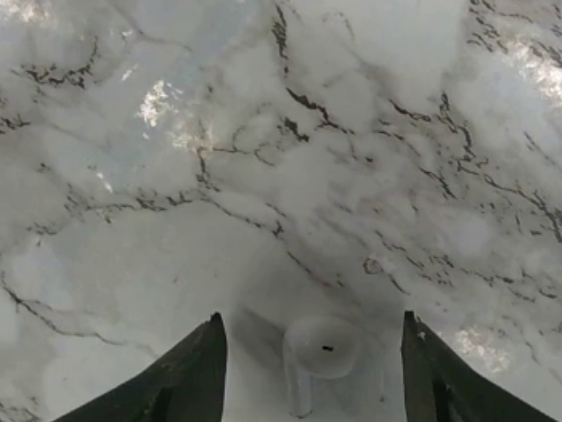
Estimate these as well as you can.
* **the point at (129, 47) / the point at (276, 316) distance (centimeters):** 7.2
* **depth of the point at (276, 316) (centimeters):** 15.8
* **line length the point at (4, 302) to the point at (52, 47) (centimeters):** 6.7
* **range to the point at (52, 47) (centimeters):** 14.6
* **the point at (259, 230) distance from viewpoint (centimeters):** 15.2
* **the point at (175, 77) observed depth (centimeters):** 14.4
